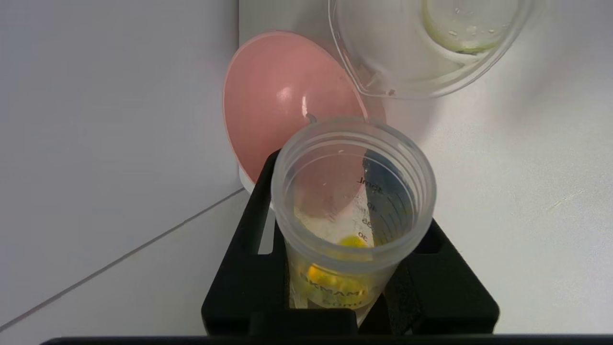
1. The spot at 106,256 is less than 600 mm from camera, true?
Yes.
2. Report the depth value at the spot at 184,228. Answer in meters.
I'd estimate 0.391 m.
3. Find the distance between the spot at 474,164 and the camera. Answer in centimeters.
Depth: 23.6 cm.
